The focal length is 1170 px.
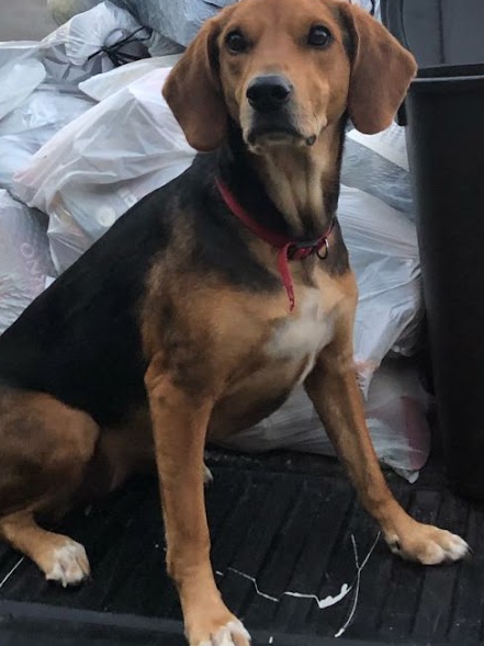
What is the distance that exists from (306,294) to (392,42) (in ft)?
1.56

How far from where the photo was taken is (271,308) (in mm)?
2038

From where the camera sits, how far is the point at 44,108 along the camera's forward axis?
124 inches

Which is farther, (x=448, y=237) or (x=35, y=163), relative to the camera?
(x=35, y=163)

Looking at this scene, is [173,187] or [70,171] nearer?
[173,187]

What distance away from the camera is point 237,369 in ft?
6.83

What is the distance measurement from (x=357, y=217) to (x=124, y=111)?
1.96ft

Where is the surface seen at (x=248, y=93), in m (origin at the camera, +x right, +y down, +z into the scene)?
(0.01, -0.37, 1.87)

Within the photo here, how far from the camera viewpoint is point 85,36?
3.36m

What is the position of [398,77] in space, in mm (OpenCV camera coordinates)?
(275, -433, 2022)

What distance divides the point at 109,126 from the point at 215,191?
683mm

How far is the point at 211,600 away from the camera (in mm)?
1941

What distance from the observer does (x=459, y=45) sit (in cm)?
259

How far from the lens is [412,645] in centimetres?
183

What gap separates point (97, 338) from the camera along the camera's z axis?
2.25 m

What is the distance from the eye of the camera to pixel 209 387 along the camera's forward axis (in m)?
2.07

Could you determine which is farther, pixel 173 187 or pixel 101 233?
pixel 101 233

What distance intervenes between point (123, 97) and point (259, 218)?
81 cm

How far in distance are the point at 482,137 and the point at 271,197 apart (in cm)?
38

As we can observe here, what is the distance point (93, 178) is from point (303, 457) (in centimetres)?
79

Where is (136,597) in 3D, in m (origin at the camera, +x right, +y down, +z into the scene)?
(-0.17, 0.46, 2.06)
